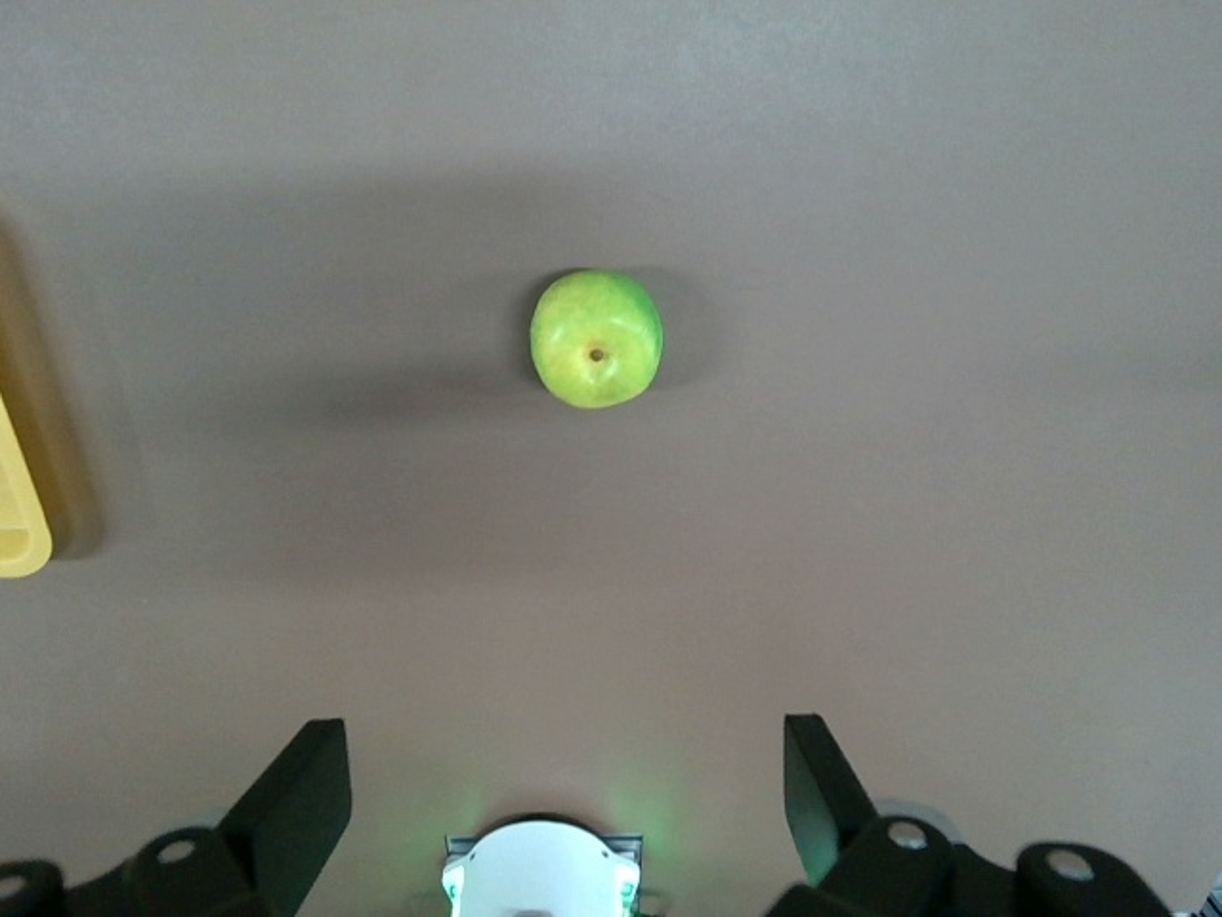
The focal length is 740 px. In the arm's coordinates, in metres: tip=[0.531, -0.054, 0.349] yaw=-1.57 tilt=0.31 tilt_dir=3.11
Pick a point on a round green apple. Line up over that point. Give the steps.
Round green apple: at (596, 325)
Going straight down, the gripper lands at: (594, 355)
Error right in the image ≈ 0.002 m
Error up in the image ≈ 0.018 m
Image right, in the arm's axes = (cos(yaw), sin(yaw)) = (cos(-1.57), sin(-1.57)) = (0.001, -1.000)
Image up, in the arm's axes = (-sin(yaw), cos(yaw)) = (1.000, 0.001)
Move = error right × image right + error up × image up = 0.002 × (0.001, -1.000) + 0.018 × (1.000, 0.001) = (0.018, -0.002) m
Target = tip + move = (0.531, -0.054) + (0.018, -0.002) = (0.549, -0.056) m
Length of the move = √(0.018² + (-0.002)²) = 0.018 m
Lined up to begin with (within 0.02 m)? 0.018 < 0.02, so yes
